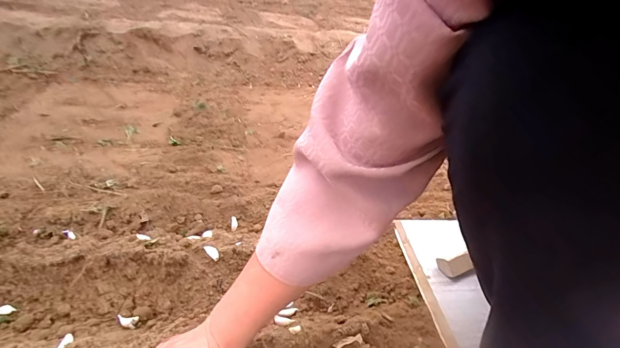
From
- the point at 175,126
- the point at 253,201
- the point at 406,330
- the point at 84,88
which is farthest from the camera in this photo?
the point at 84,88

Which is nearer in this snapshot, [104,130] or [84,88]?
[104,130]

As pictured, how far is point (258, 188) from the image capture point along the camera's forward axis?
659 mm

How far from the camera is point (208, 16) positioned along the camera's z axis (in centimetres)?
233.2

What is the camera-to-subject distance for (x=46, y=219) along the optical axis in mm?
542

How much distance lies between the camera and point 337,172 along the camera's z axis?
0.264 m

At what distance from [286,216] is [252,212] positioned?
1.001 feet

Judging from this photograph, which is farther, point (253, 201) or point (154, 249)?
point (253, 201)

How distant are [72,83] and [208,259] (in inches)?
34.29

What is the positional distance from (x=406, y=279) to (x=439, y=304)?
5.6cm

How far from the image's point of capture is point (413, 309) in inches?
18.90

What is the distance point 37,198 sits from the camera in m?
0.590

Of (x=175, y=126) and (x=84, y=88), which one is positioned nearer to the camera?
(x=175, y=126)

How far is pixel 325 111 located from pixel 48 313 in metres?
0.425

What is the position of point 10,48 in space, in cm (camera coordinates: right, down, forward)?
(-91.7, -38.4, 109.7)

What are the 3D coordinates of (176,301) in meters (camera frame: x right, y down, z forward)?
(-0.172, 0.164, 0.461)

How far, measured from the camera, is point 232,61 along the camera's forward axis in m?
1.310

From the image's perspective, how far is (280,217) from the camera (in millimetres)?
312

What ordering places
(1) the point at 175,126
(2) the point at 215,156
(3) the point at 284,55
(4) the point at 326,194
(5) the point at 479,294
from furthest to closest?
(3) the point at 284,55, (1) the point at 175,126, (2) the point at 215,156, (5) the point at 479,294, (4) the point at 326,194

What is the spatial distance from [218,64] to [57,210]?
857 mm

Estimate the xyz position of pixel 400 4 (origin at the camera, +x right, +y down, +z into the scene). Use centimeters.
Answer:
(4.5, -8.5, 17.9)

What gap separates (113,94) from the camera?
1.007 metres

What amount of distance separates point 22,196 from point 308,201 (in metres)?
0.557
